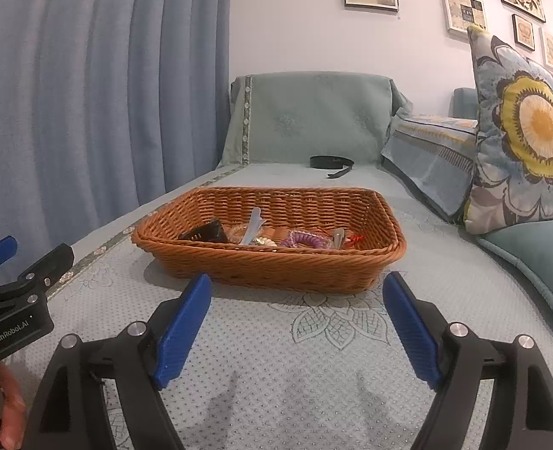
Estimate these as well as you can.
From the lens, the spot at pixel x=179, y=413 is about 137 mm away.
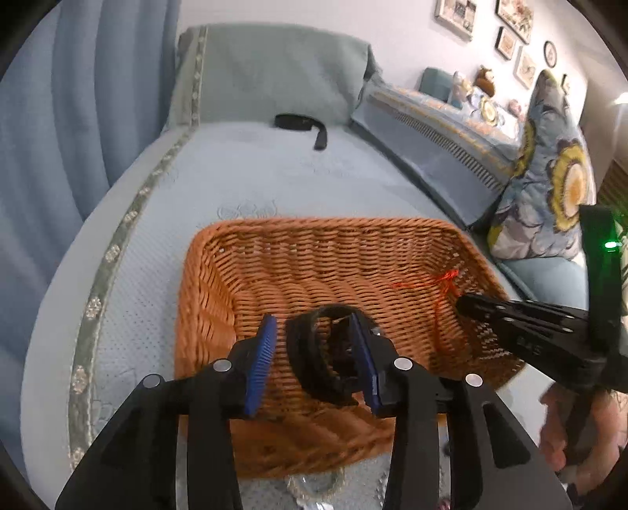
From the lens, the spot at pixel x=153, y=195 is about 336 mm away.
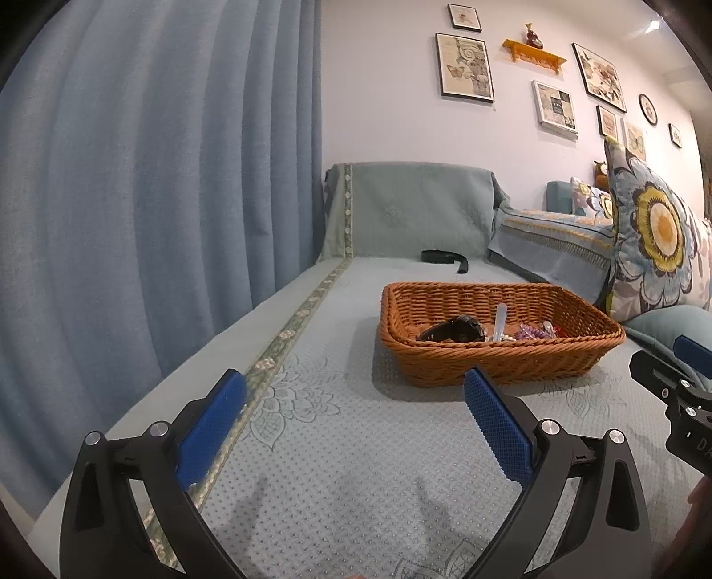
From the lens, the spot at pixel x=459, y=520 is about 116 mm away.
